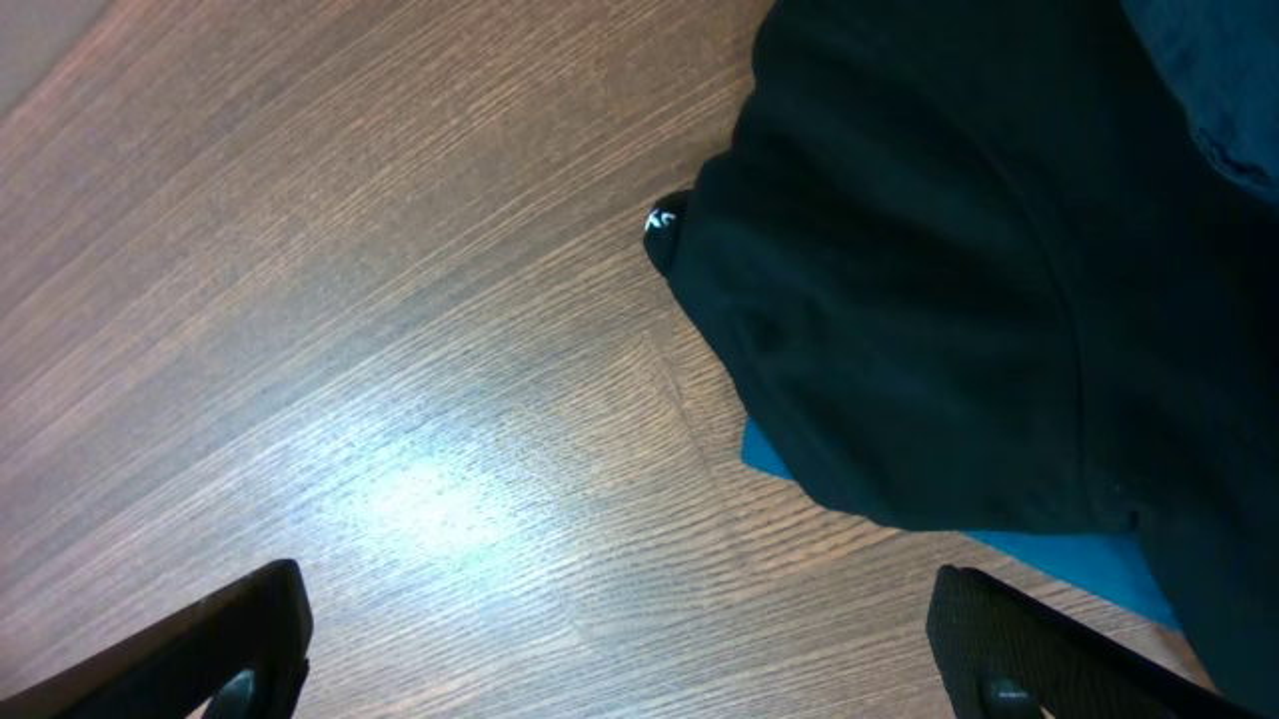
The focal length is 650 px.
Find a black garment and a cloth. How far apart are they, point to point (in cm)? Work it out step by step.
Black garment: at (966, 256), depth ≈ 18.9 cm
Cloth: at (1090, 560), depth ≈ 19.4 cm
Gap in the image plane ≈ 9.9 cm
Depth gap = 19.4 - 18.9 = 0.5 cm
Distance = sqrt(gap in the image plane^2 + depth gap^2) = sqrt(9.9^2 + 0.5^2) = 9.9 cm
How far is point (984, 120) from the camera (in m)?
0.190
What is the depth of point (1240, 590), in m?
0.168
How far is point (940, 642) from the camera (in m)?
0.093
